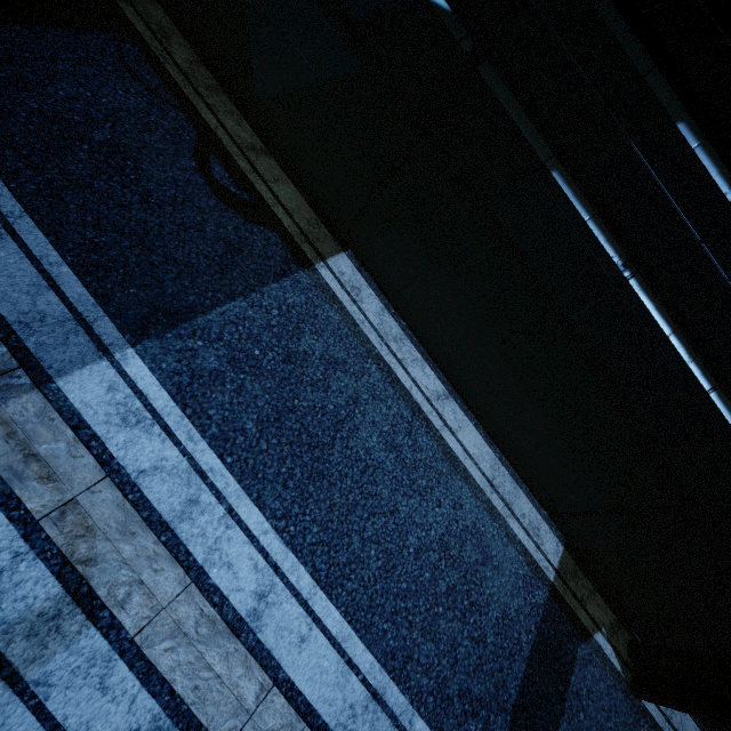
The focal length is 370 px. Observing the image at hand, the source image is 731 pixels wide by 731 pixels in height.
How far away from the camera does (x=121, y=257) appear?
415 cm

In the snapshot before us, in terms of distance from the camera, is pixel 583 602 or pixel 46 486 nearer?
pixel 46 486

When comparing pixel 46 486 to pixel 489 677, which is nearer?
pixel 46 486

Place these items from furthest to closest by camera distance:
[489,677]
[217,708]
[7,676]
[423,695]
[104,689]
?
[489,677], [423,695], [217,708], [104,689], [7,676]

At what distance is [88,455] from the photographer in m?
3.33

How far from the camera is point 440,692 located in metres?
4.27

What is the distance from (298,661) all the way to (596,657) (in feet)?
16.8

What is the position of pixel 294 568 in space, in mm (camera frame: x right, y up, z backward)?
(-767, -2179, -3928)

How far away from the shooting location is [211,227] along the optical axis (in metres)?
4.92

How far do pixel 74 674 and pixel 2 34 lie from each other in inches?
269

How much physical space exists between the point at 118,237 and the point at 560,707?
8.41 meters

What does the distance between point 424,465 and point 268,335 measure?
2890 millimetres

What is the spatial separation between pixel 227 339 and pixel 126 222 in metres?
1.80

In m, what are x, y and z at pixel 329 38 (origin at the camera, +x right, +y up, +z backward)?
(-0.46, 4.20, -4.70)

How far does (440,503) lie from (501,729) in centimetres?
269

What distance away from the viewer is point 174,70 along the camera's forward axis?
5.58 m

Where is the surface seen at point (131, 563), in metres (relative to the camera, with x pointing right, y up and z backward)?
(-2.06, -1.75, -3.22)

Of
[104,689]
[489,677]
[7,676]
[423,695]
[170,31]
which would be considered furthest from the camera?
[170,31]

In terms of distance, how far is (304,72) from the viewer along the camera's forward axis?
5137mm

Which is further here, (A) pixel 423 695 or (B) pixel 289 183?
(B) pixel 289 183

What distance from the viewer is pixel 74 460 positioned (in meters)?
3.27

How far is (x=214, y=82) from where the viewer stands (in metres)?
5.94

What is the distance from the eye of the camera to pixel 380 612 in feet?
13.9
